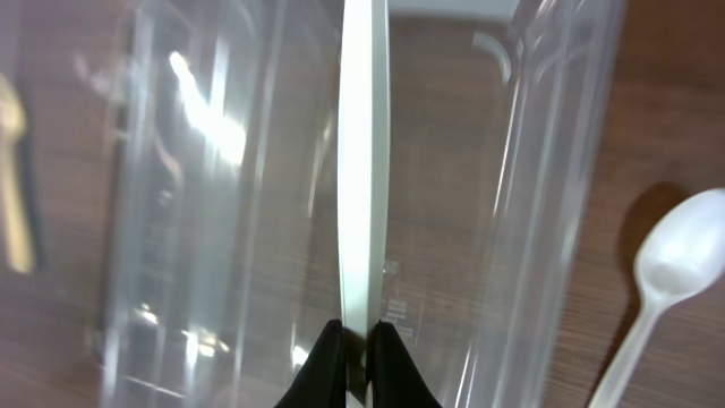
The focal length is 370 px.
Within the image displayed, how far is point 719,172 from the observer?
0.623ft

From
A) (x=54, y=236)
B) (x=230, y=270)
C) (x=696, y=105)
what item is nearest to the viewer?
(x=696, y=105)

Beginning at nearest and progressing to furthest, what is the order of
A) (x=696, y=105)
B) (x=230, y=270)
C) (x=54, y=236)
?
(x=696, y=105) < (x=230, y=270) < (x=54, y=236)

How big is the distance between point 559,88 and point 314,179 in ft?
0.500

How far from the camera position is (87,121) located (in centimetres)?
27.4

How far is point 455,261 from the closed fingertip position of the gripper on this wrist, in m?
0.140

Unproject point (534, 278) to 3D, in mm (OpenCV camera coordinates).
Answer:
(102, 44, 213)

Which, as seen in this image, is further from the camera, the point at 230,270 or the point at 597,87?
the point at 230,270

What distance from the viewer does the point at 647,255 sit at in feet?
0.629

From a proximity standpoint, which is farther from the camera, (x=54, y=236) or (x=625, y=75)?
(x=54, y=236)

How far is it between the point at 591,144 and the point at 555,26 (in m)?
0.068

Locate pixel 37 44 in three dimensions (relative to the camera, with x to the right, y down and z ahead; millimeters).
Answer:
(-247, -121, 280)

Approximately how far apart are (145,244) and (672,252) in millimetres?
330

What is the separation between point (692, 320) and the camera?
196mm

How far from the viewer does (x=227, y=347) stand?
26.0 cm

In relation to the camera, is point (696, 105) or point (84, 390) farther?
point (84, 390)

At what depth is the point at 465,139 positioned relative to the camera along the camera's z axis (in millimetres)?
216

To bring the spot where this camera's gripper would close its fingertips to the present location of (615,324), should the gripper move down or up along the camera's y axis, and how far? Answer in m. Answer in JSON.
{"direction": "down", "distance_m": 0.034}

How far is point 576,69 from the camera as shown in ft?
0.661

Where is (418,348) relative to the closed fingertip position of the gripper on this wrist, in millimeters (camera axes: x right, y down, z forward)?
(37, 57, 135)

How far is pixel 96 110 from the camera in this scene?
0.272 metres

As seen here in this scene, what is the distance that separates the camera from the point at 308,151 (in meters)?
0.237

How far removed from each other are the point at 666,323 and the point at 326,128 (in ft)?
0.731

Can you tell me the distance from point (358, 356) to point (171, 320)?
23.5 cm

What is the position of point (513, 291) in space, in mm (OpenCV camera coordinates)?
(91, 53, 216)

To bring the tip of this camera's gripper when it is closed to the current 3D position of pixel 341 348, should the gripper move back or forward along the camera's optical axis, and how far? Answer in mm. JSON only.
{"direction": "back", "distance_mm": 18}

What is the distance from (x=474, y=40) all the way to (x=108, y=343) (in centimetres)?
33.9
